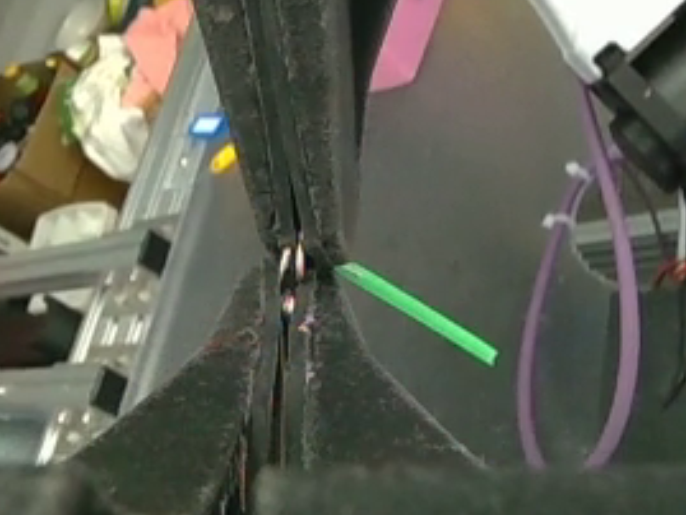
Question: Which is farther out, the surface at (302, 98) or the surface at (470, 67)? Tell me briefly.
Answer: The surface at (470, 67).

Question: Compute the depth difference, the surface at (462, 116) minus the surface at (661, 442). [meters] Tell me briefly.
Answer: 0.188 metres more distance.

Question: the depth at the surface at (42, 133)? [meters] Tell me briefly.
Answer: Maybe 2.041 metres.

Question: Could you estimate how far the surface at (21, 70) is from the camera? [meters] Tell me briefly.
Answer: Estimated at 2.140 metres.

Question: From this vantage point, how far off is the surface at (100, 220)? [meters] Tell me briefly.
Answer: Estimated at 2.005 metres.

